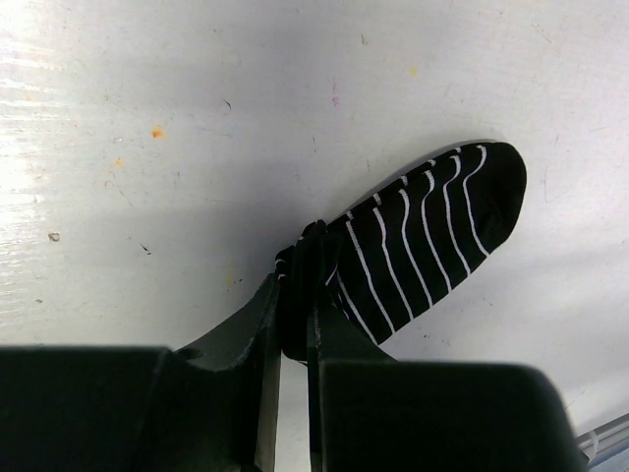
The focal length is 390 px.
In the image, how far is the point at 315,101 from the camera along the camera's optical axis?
0.418 feet

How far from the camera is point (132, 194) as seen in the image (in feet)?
0.38

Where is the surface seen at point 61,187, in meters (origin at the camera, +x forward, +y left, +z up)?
(0.108, 0.072, 0.015)

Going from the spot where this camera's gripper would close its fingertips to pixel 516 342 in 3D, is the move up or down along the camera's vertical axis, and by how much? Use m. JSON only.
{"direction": "down", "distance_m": 0.053}

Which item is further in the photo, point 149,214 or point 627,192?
point 627,192

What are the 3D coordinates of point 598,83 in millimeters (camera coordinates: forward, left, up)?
(178, -133, 73)

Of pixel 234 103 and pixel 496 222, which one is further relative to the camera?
pixel 496 222

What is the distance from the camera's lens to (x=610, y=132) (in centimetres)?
19.8

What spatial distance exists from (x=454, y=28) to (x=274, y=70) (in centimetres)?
6.9

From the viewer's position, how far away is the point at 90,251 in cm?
12.0

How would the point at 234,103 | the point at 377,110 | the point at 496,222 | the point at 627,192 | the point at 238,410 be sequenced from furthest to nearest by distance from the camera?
the point at 627,192 → the point at 496,222 → the point at 377,110 → the point at 234,103 → the point at 238,410

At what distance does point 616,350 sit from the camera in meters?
0.34

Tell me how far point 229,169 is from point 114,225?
40mm

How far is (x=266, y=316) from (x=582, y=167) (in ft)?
0.64

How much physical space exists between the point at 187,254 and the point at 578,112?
0.618ft

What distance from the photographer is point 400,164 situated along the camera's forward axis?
15.3 cm

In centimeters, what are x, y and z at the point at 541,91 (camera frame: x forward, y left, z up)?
(16.6, -9.9, 6.4)

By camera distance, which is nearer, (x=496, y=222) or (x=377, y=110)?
(x=377, y=110)

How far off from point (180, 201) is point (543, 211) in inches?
7.28

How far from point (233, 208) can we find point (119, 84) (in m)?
0.05

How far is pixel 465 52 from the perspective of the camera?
142 mm

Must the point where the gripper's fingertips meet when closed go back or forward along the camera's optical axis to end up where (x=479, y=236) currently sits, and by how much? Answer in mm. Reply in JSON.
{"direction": "forward", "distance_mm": 28}

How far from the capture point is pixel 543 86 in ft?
0.54

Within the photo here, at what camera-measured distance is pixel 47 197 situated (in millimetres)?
108

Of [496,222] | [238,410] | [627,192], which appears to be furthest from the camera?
[627,192]

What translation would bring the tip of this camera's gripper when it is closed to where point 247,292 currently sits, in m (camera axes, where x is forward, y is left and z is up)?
(0.001, 0.020, -0.003)

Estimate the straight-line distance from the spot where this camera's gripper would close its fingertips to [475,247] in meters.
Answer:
0.09
